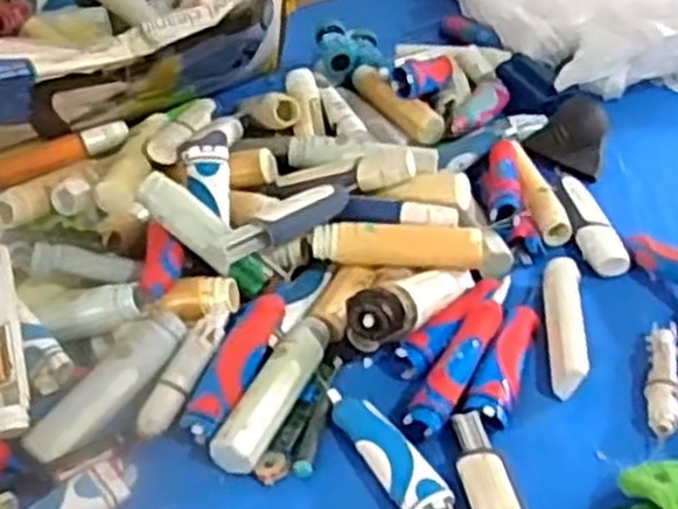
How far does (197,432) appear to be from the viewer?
0.664 meters

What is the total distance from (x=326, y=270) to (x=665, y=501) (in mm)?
339

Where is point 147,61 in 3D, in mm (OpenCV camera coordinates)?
(-176, -177, 844)

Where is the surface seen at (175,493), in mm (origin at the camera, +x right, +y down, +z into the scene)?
(-113, 165, 635)

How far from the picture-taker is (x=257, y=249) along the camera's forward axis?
0.732 meters

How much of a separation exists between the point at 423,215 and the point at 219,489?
0.938ft

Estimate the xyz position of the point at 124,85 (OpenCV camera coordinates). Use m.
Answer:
(-0.203, -0.159, 0.869)

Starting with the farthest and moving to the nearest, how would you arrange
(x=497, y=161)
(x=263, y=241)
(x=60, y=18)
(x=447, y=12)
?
1. (x=447, y=12)
2. (x=60, y=18)
3. (x=497, y=161)
4. (x=263, y=241)

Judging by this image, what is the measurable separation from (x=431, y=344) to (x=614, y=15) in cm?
51.3

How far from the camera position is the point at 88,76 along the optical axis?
0.813 meters

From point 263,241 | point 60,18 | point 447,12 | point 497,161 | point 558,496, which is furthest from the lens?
point 447,12

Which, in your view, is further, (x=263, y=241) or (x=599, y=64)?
(x=599, y=64)

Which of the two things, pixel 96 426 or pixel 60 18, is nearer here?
pixel 96 426

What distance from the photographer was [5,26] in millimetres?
927

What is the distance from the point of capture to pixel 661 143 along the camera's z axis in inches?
37.51

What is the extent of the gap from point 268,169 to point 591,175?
12.58 inches

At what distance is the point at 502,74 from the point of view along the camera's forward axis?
1000mm

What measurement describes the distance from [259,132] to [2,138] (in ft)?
0.811

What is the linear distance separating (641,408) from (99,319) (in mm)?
419

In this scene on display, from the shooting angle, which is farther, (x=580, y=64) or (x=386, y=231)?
(x=580, y=64)

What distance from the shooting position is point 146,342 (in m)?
0.689

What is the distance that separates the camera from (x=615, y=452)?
0.650m

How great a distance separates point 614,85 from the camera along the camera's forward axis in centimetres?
100.7
